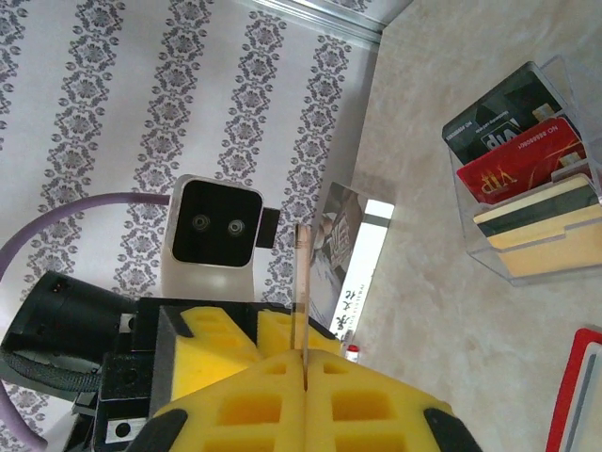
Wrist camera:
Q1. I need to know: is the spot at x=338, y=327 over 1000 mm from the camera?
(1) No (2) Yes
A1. 1

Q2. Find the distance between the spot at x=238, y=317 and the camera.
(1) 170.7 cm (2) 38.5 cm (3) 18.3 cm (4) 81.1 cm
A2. 3

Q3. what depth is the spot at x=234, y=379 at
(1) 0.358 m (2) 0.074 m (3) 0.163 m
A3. 2

